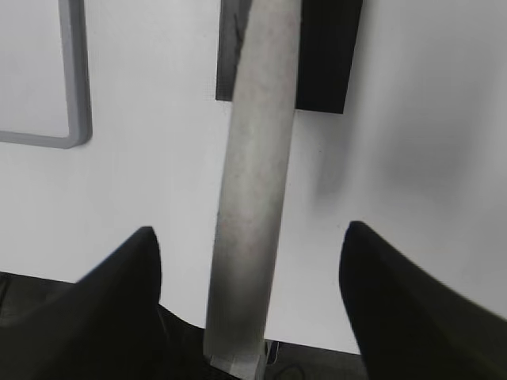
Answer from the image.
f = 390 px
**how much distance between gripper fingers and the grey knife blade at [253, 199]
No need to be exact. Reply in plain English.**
From the end effector fingertips to the grey knife blade at [253, 199] it is 1 inch.

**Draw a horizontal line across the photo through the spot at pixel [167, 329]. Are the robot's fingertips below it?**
No.

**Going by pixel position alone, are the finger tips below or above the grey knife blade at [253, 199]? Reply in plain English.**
The finger tips appear below the grey knife blade at [253, 199] in the image.

